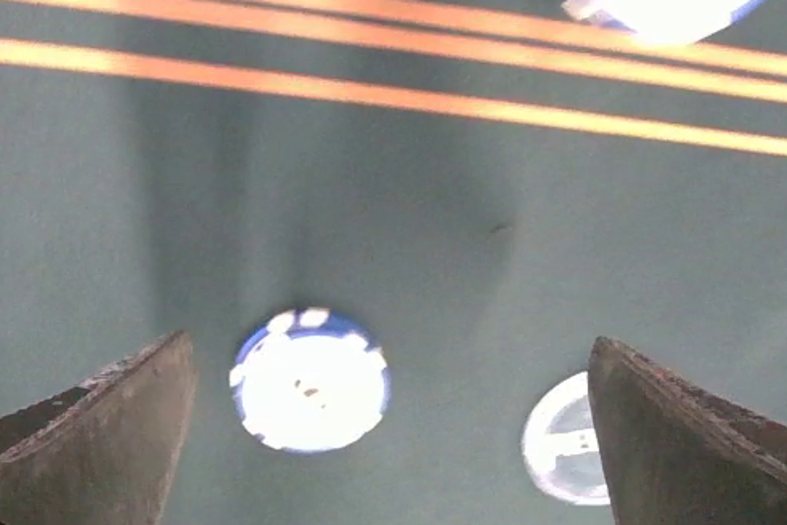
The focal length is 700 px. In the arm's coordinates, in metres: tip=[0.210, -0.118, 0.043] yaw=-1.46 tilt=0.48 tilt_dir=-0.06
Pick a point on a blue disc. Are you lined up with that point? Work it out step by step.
Blue disc: at (310, 368)
Spot straight below the gripper: (378, 282)
Error right in the image: about -0.017 m
Error up in the image: about -0.018 m
Image right, in the arm's axes = (cos(yaw), sin(yaw)) = (cos(-1.46), sin(-1.46)) = (0.111, -0.994)
Image up, in the arm's axes = (-sin(yaw), cos(yaw)) = (0.994, 0.111)
Move = error right * image right + error up * image up = -0.017 * (0.111, -0.994) + (-0.018) * (0.994, 0.111) = (-0.020, 0.015) m
Target = tip + move = (0.210, -0.118) + (-0.020, 0.015) = (0.190, -0.103) m
Length of the move = sqrt((-0.020)^2 + 0.015^2) = 0.025 m
Lined up (within 0.02 m)? 0.025 >= 0.02, so no
